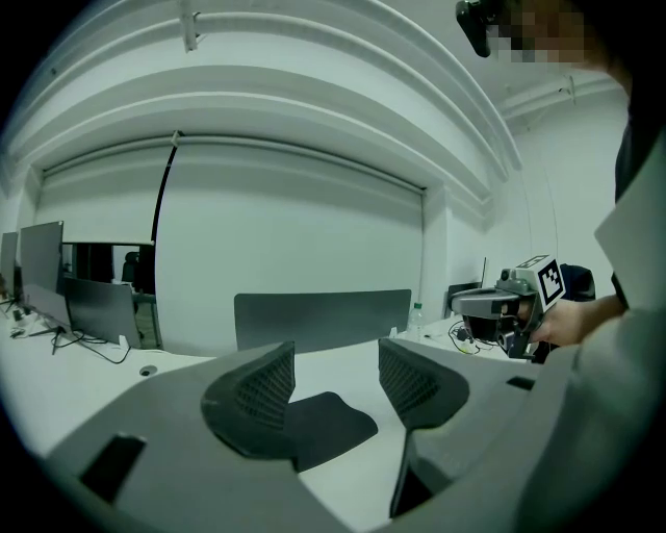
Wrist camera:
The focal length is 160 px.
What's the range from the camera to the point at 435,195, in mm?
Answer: Roughly 1076 mm.
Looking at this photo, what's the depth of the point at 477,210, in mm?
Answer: Looks like 1310 mm.
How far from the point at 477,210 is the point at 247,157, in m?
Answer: They're about 2.102 m apart.
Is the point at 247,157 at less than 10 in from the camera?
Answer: No
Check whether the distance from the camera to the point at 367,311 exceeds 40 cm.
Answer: Yes
